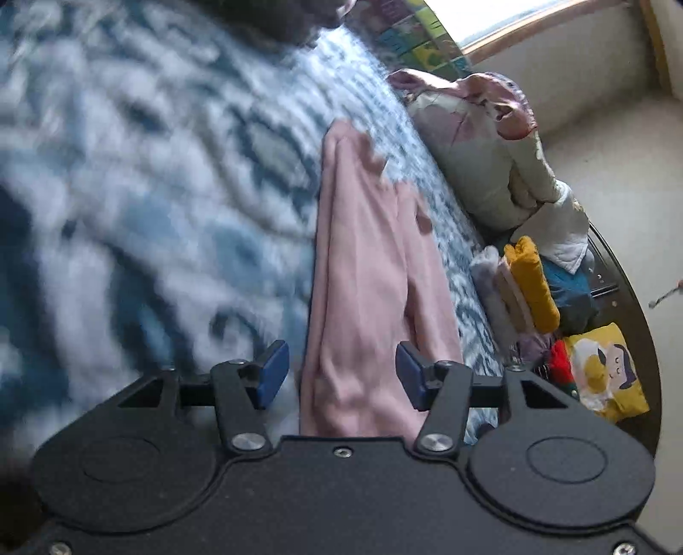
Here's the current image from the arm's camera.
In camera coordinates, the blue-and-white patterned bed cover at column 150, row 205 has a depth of 12cm.
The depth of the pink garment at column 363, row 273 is 21cm.
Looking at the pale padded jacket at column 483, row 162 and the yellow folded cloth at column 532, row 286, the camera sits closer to the yellow folded cloth.
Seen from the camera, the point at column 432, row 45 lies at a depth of 135cm.
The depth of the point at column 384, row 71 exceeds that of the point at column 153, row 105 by 105cm.
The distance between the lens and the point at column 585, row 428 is 5cm.
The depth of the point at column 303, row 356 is 17cm.
